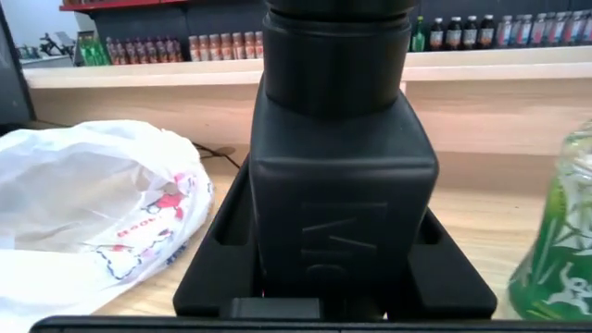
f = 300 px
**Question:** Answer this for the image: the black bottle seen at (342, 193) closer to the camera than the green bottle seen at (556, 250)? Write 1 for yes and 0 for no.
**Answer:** 1

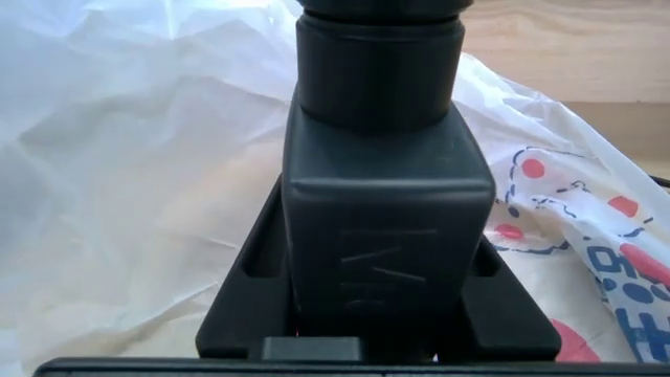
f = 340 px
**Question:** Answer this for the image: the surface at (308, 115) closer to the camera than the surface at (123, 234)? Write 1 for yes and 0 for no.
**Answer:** 1

